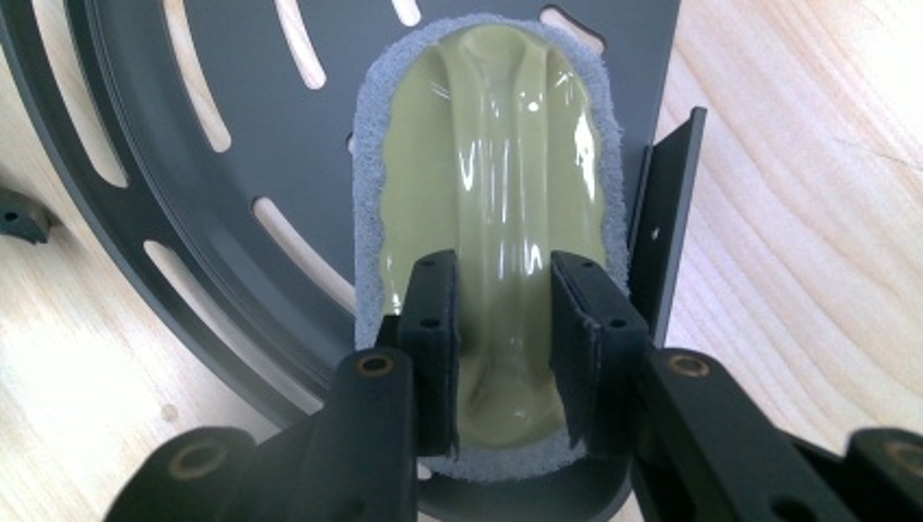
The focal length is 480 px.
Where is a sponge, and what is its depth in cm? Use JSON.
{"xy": [514, 440], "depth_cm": 10.0}
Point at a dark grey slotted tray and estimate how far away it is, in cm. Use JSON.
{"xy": [183, 203], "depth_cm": 16.6}
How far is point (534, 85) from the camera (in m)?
0.103
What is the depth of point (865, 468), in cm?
5.6
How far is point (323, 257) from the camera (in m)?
0.166
